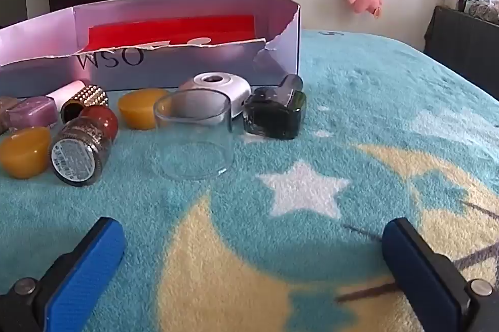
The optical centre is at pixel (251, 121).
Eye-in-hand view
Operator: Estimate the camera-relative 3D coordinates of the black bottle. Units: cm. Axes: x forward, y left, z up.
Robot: 17.4, -1.1, 1.2
